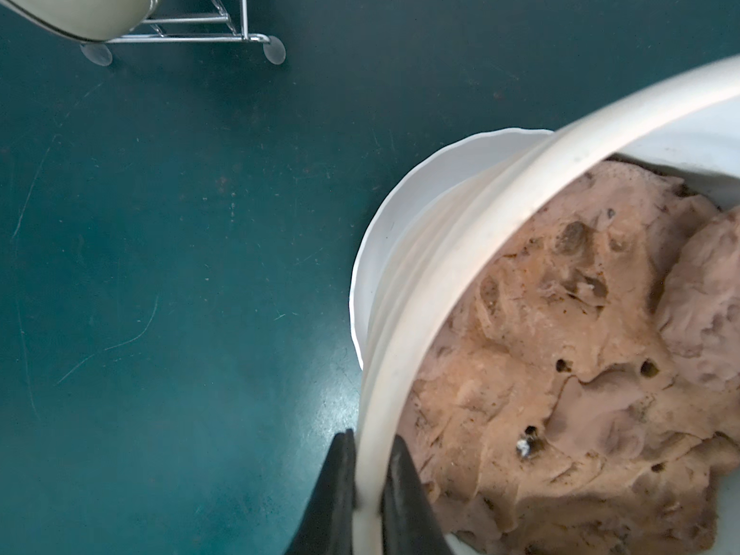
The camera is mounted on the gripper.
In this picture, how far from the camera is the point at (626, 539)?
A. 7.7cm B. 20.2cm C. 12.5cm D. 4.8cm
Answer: C.
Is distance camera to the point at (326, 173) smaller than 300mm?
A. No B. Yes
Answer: B.
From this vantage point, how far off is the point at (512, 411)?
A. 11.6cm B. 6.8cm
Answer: A.
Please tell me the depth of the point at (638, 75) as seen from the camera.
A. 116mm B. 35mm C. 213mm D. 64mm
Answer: C.
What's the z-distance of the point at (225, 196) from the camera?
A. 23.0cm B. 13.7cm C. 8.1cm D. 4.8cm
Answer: A.
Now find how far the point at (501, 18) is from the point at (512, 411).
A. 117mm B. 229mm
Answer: B.
